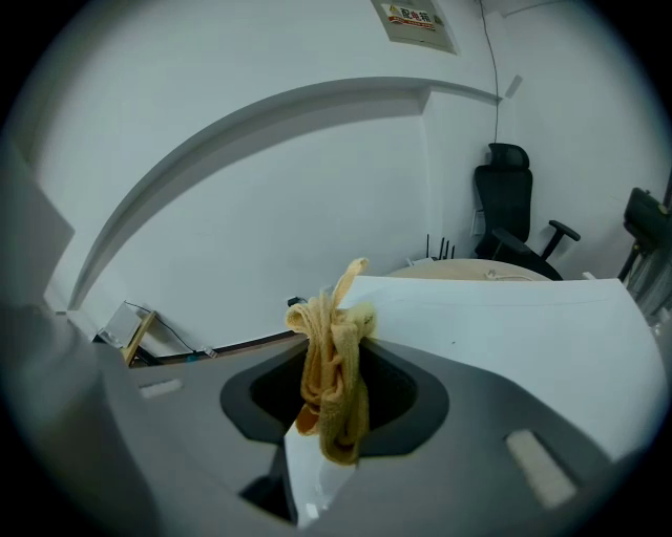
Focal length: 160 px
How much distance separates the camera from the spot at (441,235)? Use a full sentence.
The spot at (441,235) appears at a camera distance of 94.2cm.

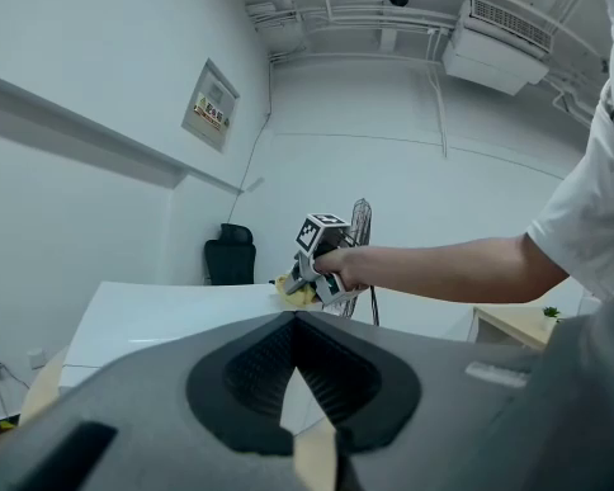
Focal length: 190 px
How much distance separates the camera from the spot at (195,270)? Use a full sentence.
The spot at (195,270) appears at a camera distance of 133.4cm.

